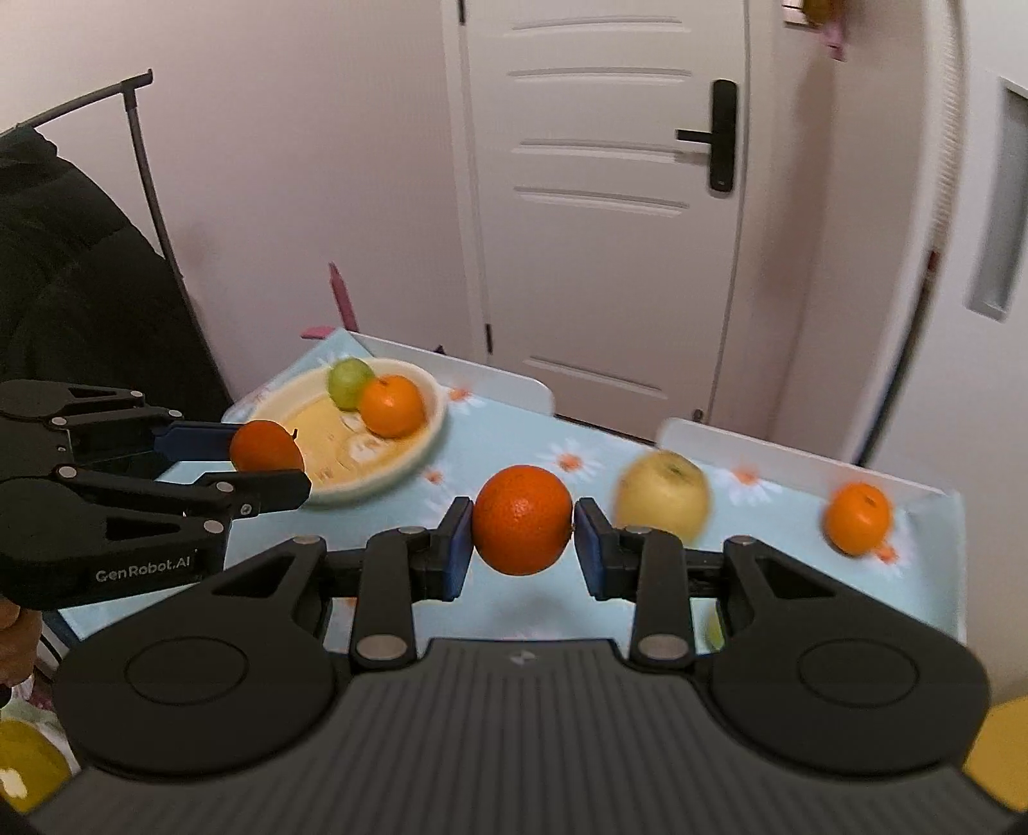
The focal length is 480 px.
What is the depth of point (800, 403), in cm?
80.0
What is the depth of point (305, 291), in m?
1.017
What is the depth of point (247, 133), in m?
0.748
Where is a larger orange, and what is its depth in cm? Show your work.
Position in the image: (522, 509)
Endpoints: (522, 465), (522, 575)
Size in pixels = 575 - 465 = 110 px
Real size ≈ 3.2 cm
Distance = focal length · real size / size in pixels = 480 · 3.2 / 110 = 14.0 cm
